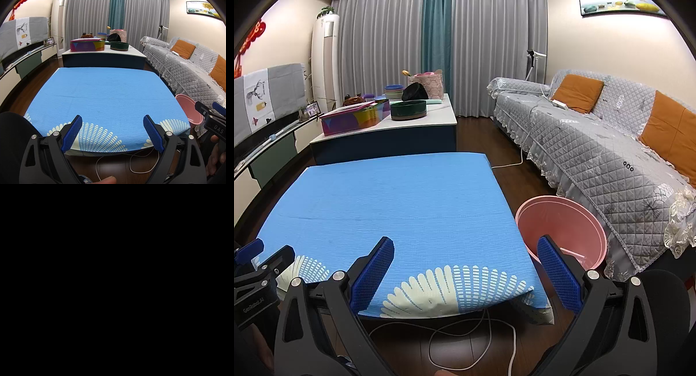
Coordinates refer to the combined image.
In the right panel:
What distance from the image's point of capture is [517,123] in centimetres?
124.8

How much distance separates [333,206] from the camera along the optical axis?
0.349 meters

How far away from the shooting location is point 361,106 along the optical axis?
47.9 centimetres

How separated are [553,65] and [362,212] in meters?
2.571

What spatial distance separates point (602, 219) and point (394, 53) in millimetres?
2572

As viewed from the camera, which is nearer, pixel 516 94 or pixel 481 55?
pixel 516 94

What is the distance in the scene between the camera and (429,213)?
0.351 meters

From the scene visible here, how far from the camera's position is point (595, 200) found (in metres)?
0.550

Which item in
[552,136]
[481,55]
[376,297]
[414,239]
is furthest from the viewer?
[481,55]

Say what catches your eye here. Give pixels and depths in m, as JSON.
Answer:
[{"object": "grey sofa", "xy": [608, 156], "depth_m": 0.465}]

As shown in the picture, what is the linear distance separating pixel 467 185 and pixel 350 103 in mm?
615

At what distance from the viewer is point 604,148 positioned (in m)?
0.490

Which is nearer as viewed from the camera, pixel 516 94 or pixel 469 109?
pixel 516 94

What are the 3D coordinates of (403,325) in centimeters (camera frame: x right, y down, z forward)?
(-18.2, 39.8, 38.3)

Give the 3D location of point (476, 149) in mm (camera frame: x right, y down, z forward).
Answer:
(89, -320, 1398)

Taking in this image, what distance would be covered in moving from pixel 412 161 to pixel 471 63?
203.2 cm

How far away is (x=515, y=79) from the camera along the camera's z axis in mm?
1616

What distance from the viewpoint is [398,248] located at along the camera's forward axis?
0.907 ft
